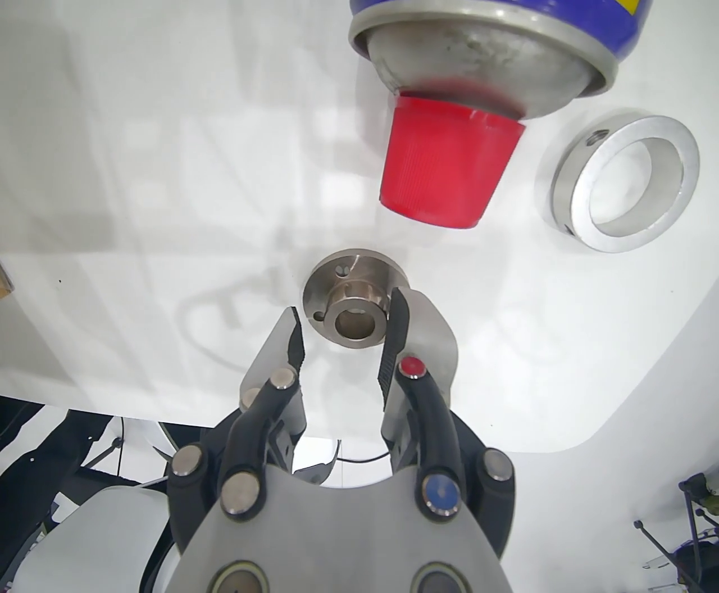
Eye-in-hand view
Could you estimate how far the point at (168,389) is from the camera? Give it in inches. About 8.3 in.
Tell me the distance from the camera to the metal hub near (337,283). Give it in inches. About 5.1 in.
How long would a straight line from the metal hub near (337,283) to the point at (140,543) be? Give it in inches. About 18.7 in.
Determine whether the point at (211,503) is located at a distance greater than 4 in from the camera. No.
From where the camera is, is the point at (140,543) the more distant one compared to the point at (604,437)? No.
